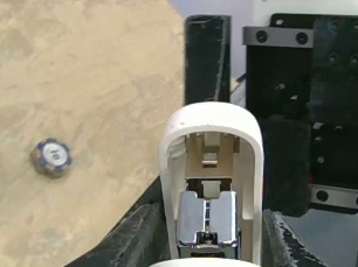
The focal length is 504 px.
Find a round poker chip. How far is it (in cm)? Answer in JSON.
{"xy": [52, 155], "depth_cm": 53.0}
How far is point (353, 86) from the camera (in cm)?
22.3
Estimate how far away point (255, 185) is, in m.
0.14
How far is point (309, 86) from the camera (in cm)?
23.5
